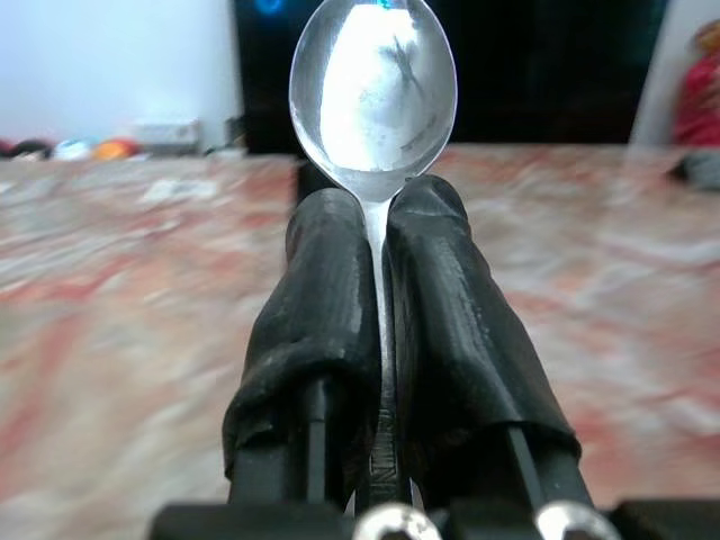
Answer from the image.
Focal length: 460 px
<question>Estimate the camera's range to the point at [433, 115]. Use centimetres. Number only.</question>
<answer>11.1</answer>
<question>Of the point at [448, 111] and the point at [622, 476], which lies nearer to the camera?</question>
<answer>point at [448, 111]</answer>
<question>is the point at [237, 248] further away than 60 centimeters from cam</question>
<answer>no</answer>
<question>I'm checking: the point at [442, 503] further than 4.3 centimeters from the camera?</question>
<answer>yes</answer>
